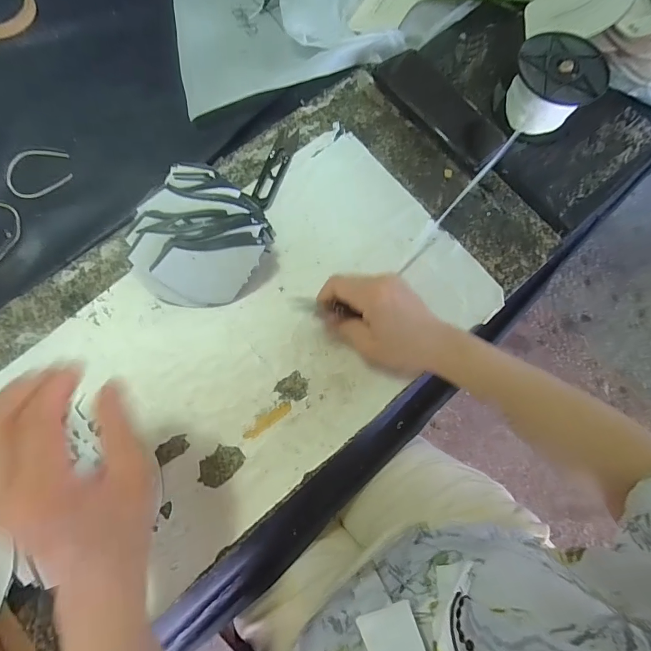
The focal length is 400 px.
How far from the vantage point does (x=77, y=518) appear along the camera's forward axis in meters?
0.204

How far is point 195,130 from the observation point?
443mm

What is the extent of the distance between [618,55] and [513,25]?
134mm

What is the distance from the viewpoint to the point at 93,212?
418 millimetres

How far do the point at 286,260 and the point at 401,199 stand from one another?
140mm

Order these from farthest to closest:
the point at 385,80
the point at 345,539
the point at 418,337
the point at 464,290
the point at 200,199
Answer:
1. the point at 345,539
2. the point at 385,80
3. the point at 464,290
4. the point at 200,199
5. the point at 418,337

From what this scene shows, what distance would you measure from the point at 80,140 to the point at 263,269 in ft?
0.834

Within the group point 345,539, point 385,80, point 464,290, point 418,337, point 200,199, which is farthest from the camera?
point 345,539

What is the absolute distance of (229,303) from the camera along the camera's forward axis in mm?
384

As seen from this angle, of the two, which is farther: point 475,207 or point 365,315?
point 475,207

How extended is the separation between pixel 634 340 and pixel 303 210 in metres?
1.380

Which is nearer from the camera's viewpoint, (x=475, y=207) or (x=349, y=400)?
(x=349, y=400)

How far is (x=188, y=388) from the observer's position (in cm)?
36.3

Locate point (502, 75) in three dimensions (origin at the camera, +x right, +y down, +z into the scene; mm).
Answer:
(211, -297, 473)

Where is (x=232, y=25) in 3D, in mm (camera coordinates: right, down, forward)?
(-111, -359, 477)

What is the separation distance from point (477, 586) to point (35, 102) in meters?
0.614

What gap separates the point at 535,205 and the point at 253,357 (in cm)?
35.0

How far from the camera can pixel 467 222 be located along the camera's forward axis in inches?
16.61

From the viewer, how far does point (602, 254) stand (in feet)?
4.395

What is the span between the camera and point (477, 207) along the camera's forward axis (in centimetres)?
42.7

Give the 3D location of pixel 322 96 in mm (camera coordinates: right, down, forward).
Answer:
(-3, -257, 447)

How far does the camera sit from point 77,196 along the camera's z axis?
42.2 cm
